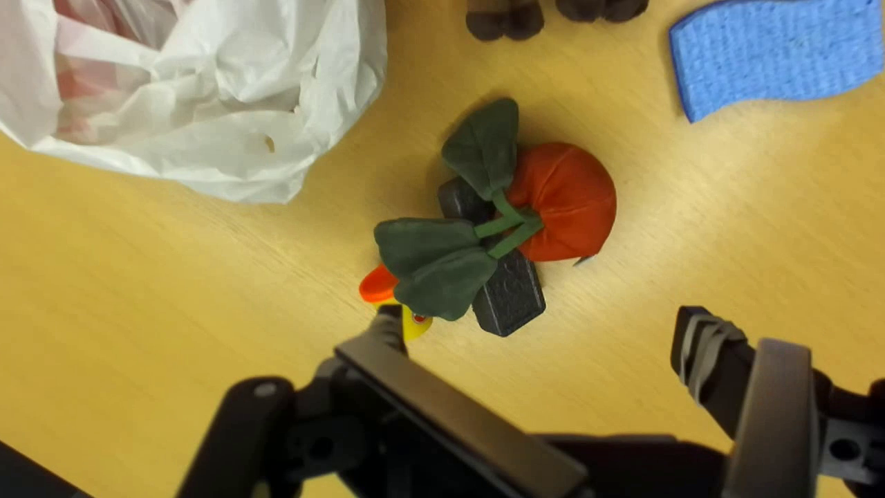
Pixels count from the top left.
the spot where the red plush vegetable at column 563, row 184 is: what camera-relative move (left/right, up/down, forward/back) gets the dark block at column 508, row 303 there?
0.030 meters to the right / 0.085 meters up / 0.059 meters back
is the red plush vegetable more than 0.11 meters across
no
